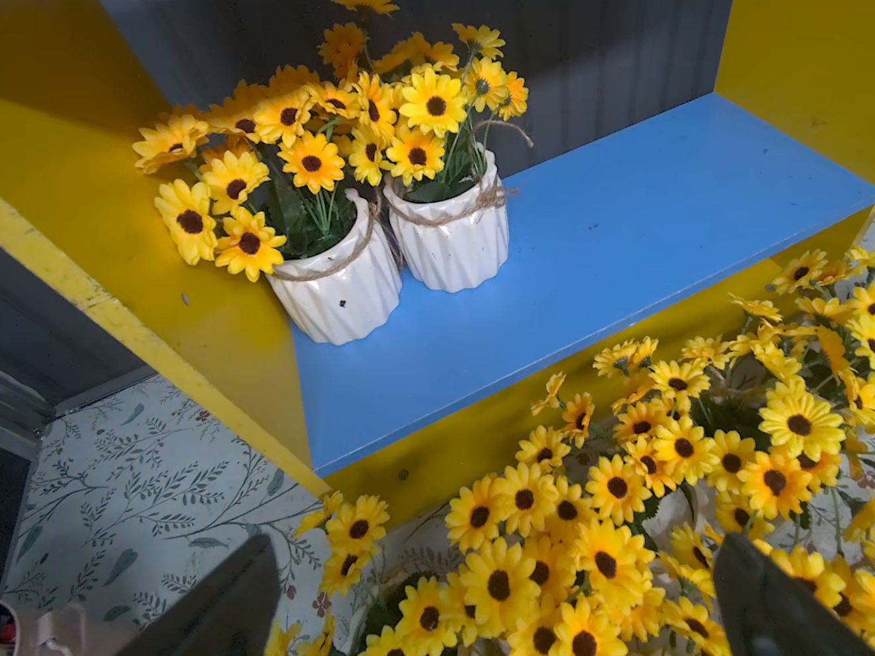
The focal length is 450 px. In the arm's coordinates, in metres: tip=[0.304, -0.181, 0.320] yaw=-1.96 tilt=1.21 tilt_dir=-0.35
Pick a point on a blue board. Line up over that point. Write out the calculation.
Blue board: pixel (614, 264)
Going straight down, the gripper lands at: (534, 647)
Gap right in the image ≈ 0.078 m
Gap up in the image ≈ 0.233 m
Image right, in the arm's axes = (cos(yaw), sin(yaw)) = (cos(-1.96), sin(-1.96)) = (-0.379, -0.925)
Image up, in the arm's axes = (-sin(yaw), cos(yaw)) = (0.925, -0.379)
Move = gap right · image right + gap up · image up = 0.078 · (-0.379, -0.925) + 0.233 · (0.925, -0.379) = (0.186, -0.160) m
Target = tip + move = (0.304, -0.181) + (0.186, -0.160) = (0.490, -0.341) m
Length of the move = √(0.186² + (-0.160)²) = 0.245 m
Already lined up (within 0.02 m)? 0.245 ≥ 0.02, so no
